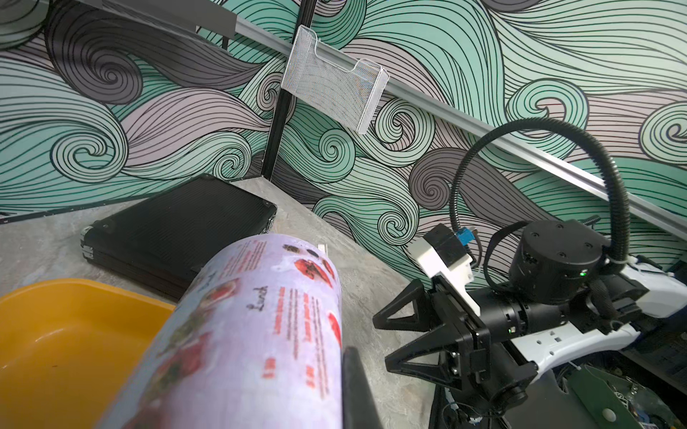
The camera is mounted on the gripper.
Now find how far the roll located at (x=260, y=315) is from the spot at (x=532, y=227).
About 28.5 cm.
Identify the one closer to the camera: the spot at (x=297, y=131) or the spot at (x=616, y=341).
That would be the spot at (x=616, y=341).
I need to know if the roll located at (x=260, y=315) is closer than 3 cm to the camera. (yes/no)
no
The spot at (x=325, y=229) — depth?
It's about 72.8 cm away.
Give me the direct distance from the spot at (x=616, y=341) to the spot at (x=297, y=131).
About 83.2 cm, straight-line.
How far off is the spot at (x=532, y=227) from whoever took this picture?
I'd say 24.8 cm.
